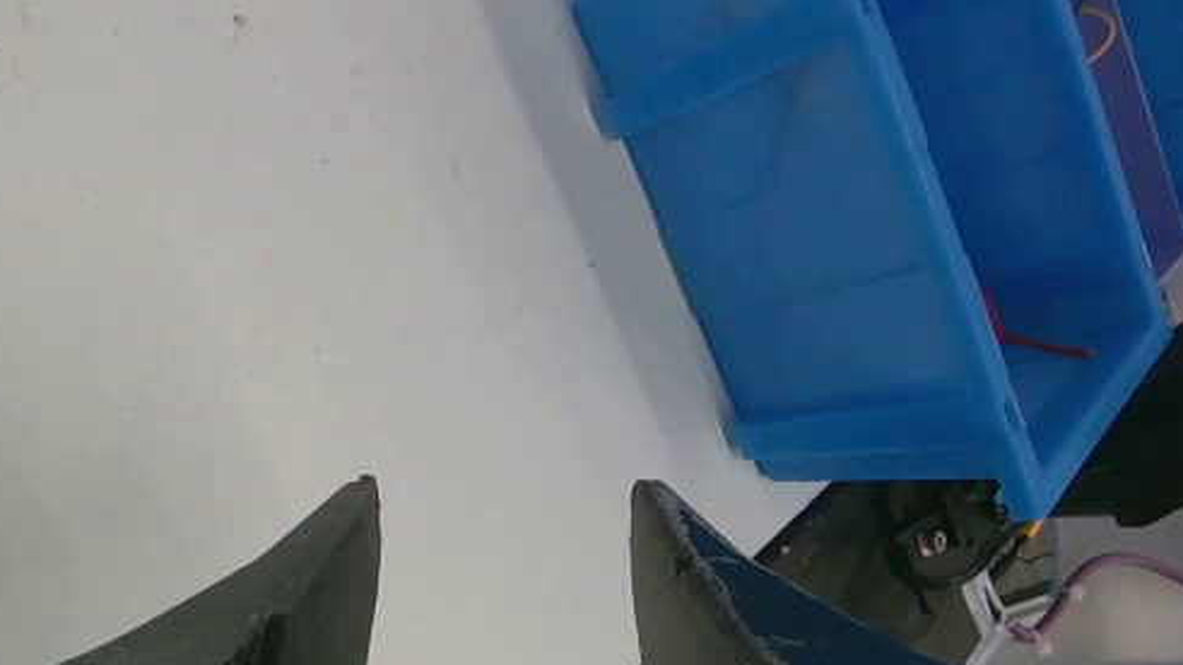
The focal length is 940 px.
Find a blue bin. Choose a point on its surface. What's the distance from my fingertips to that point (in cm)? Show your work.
Where the fingertips would meet: pixel (500, 502), depth ≈ 14.9 cm
Blue bin: pixel (866, 152), depth ≈ 29.0 cm
Forward = object depth − fingertip depth = 29.0 − 14.9 = 14.1 cm
Right of the fingertips ≈ 11.1 cm
Down from the fingertips ≈ -9.1 cm
Distance = √(forward² + right² + down²) = √(14.1² + 11.1² + (-9.1)²) = 20.1 cm
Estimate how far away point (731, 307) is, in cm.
36.2
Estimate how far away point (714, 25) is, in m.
0.311
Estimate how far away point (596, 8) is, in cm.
34.6
